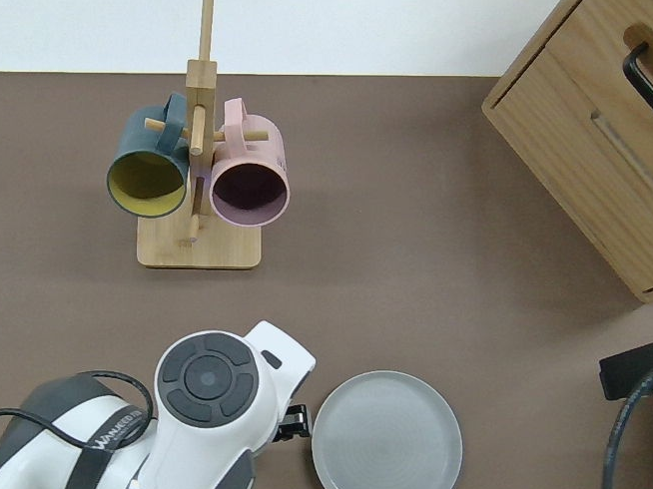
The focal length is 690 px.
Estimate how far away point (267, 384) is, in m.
0.48
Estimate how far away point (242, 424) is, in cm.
46.5
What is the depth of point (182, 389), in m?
0.46
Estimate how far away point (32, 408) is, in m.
0.50
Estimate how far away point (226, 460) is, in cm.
48.3
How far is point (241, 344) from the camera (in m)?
0.48
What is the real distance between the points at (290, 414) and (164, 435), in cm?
25.6
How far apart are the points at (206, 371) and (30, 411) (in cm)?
13.6
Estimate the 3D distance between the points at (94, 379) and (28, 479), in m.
0.09
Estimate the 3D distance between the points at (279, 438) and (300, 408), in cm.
5.1
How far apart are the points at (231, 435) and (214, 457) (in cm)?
2.1
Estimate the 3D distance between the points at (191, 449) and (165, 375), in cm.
5.2
